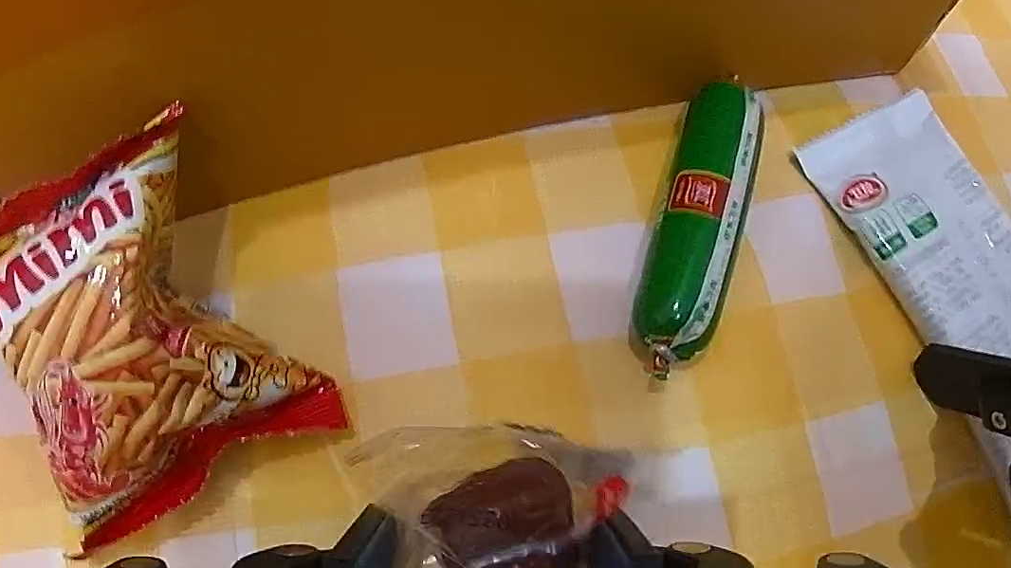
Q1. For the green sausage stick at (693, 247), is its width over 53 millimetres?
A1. nope

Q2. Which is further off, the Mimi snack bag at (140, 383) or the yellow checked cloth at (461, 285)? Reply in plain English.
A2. The yellow checked cloth, it's more distant.

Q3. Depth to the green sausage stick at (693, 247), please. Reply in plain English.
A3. About 167 millimetres.

